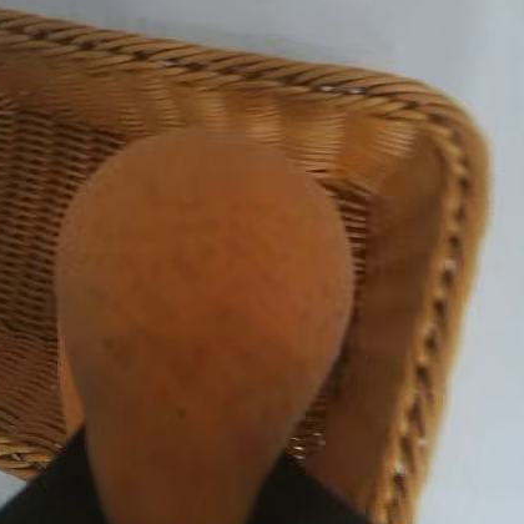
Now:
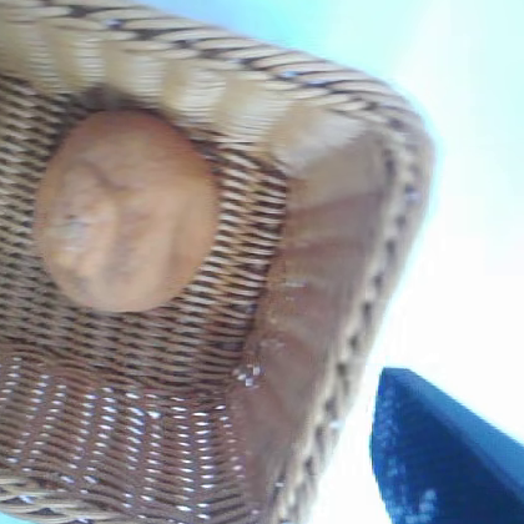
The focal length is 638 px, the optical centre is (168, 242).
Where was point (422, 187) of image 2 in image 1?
[475, 179]
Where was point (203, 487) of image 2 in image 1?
hidden
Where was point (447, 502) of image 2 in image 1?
on the gripper
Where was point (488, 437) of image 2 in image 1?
on the gripper
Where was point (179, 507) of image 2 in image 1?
out of view
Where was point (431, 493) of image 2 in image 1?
on the gripper
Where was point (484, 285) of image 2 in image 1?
out of view
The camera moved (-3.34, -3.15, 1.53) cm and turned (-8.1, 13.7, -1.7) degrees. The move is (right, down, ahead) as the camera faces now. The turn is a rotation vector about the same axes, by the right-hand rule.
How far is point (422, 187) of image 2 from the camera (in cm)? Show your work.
Same point in image 1: (475, 179)
Lens distortion: small
With the camera's turn undone = (475, 179) rotated by (8.1, -13.7, 1.7) degrees = (311, 101)
Shift in x = 311 − 422 = -111 px
Pixels from centre = 311 − 168 = 143 px
Depth = (focal length × move right − pixels from centre × move ahead) ÷ shift = (638 × (-3.34) − 143 × 1.53) ÷ (-111) = (-2130.92 − 218.79) ÷ (-111) = -2349.71 ÷ (-111) = 21.2 cm
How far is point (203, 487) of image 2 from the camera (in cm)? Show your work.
Same point in image 1: hidden, so can't triangulate
Estimated depth ≈ 26.3 cm
